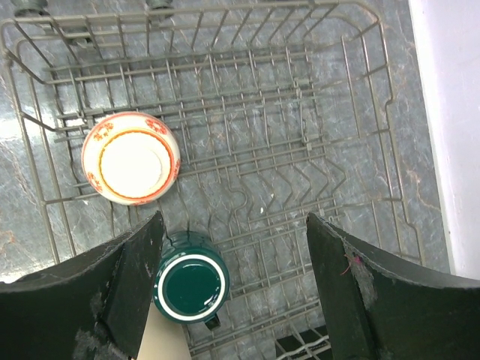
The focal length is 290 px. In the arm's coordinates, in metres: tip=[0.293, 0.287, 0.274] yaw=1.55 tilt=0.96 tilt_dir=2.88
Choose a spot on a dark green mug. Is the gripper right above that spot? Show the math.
Dark green mug: pixel (190, 287)
Going straight down, the gripper lands at: (175, 206)
Error right in the picture ≈ 0.006 m
Error up in the picture ≈ -0.082 m
Picture right, in the arm's axes = (cos(yaw), sin(yaw)) = (cos(1.55), sin(1.55)) = (0.021, 1.000)
Picture up, in the arm's axes = (-sin(yaw), cos(yaw)) = (-1.000, 0.021)
Move = error right × picture right + error up × picture up = 0.006 × (0.021, 1.000) + (-0.082) × (-1.000, 0.021) = (0.082, 0.004) m
Goal = tip + move = (0.293, 0.287) + (0.082, 0.004) = (0.375, 0.291) m
Length of the move = √(0.082² + 0.004²) = 0.082 m
Lined up (within 0.02 m)? 0.082 ≥ 0.02, so no
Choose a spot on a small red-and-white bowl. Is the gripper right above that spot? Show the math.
Small red-and-white bowl: pixel (130, 158)
Going straight down, the gripper lands at: (175, 206)
Error right in the picture ≈ -0.055 m
Error up in the picture ≈ 0.053 m
Picture right, in the arm's axes = (cos(yaw), sin(yaw)) = (cos(1.55), sin(1.55)) = (0.021, 1.000)
Picture up, in the arm's axes = (-sin(yaw), cos(yaw)) = (-1.000, 0.021)
Move = error right × picture right + error up × picture up = -0.055 × (0.021, 1.000) + 0.053 × (-1.000, 0.021) = (-0.054, -0.054) m
Goal = tip + move = (0.293, 0.287) + (-0.054, -0.054) = (0.239, 0.233) m
Length of the move = √((-0.054)² + (-0.054)²) = 0.076 m
Lined up (within 0.02 m)? 0.076 ≥ 0.02, so no
